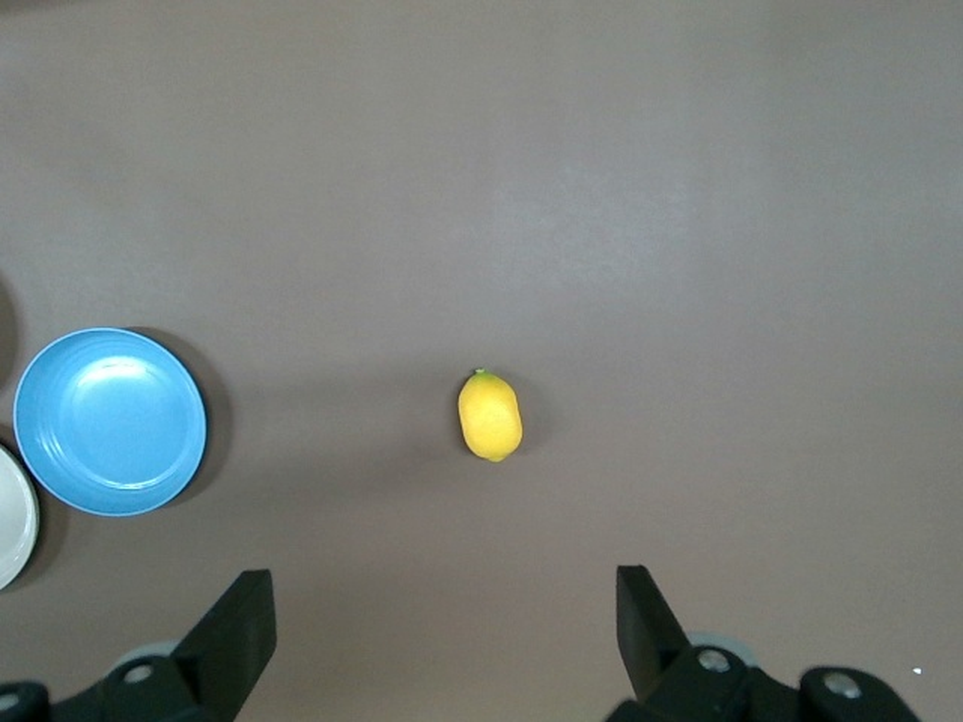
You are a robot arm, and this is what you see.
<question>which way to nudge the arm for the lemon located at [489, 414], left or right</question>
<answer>Right</answer>
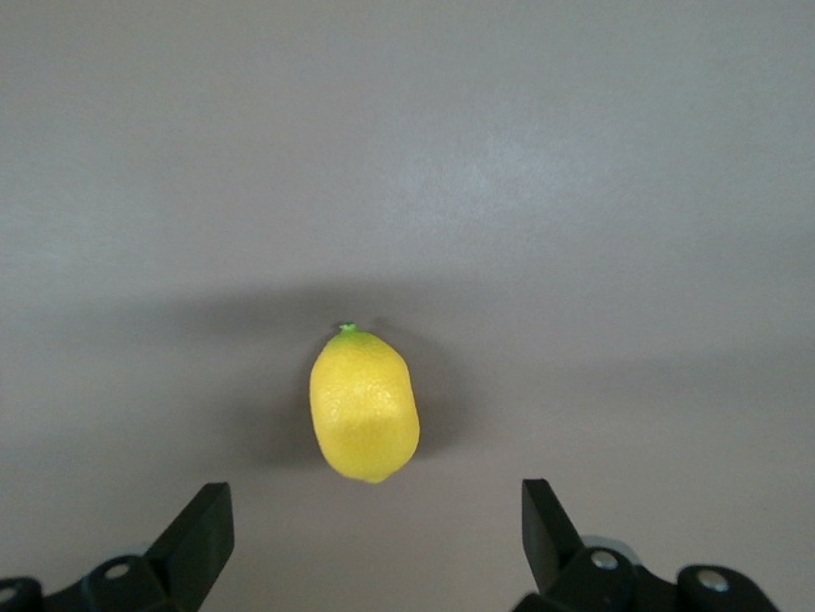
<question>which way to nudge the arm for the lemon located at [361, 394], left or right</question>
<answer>Left</answer>
